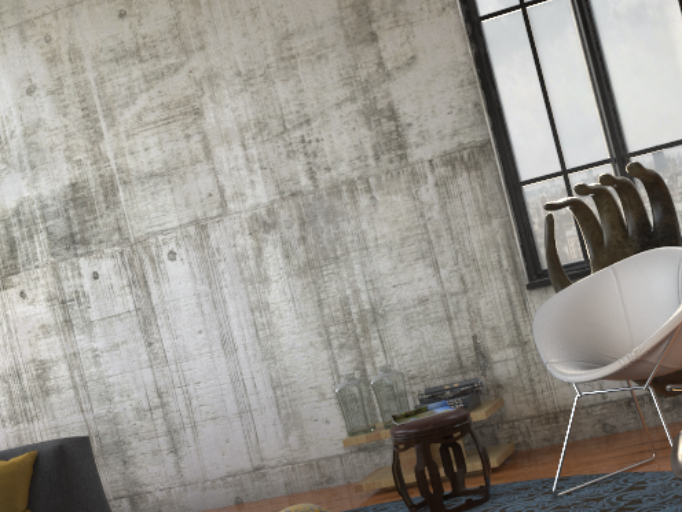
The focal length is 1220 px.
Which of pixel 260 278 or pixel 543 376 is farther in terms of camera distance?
pixel 260 278

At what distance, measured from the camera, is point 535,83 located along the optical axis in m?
7.33

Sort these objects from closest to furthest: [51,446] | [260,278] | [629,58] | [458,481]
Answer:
[51,446] < [458,481] < [629,58] < [260,278]

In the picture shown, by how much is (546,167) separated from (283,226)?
1712mm

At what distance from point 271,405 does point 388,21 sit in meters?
2.56

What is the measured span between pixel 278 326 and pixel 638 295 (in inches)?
106

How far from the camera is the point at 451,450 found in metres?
7.12

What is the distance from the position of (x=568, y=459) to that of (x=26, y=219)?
161 inches

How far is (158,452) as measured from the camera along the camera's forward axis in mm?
8219

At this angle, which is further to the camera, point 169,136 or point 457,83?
point 169,136

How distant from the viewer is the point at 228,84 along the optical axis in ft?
25.9

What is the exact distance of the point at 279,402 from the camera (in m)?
7.90

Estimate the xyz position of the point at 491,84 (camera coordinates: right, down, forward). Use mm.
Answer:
(918, -1043, 7410)

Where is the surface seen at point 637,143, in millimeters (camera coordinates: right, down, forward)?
(1743, -659, 7148)

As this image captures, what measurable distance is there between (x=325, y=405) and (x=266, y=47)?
2318mm

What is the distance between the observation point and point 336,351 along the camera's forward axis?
7746 mm

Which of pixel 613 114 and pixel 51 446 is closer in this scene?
pixel 51 446

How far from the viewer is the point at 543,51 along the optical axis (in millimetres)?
7306

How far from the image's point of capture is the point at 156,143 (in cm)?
810

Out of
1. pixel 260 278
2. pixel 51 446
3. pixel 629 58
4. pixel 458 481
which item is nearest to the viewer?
pixel 51 446

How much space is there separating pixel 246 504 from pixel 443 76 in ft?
9.90

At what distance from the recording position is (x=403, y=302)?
758cm

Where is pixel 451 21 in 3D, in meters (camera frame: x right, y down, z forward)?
(0.67, -1.42, 7.38)
